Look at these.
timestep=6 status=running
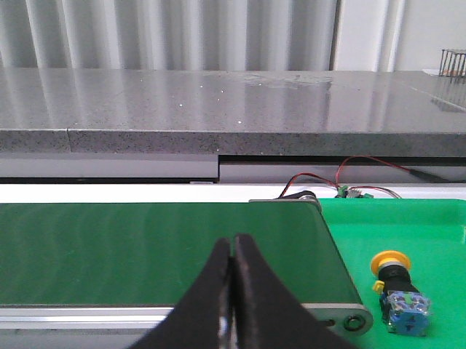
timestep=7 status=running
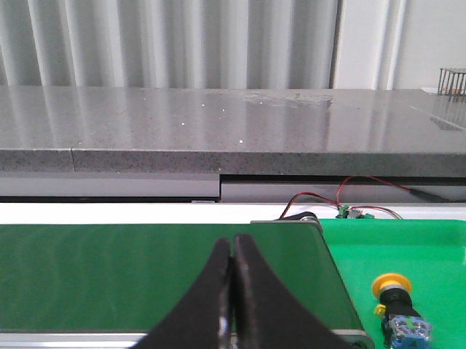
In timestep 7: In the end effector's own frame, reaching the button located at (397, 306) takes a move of 15.2 cm to the right, 17.2 cm down and 17.6 cm forward.
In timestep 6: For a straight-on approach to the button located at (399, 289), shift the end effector 15.0 cm to the right and 15.1 cm down.
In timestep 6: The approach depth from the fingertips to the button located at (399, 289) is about 17.3 cm.
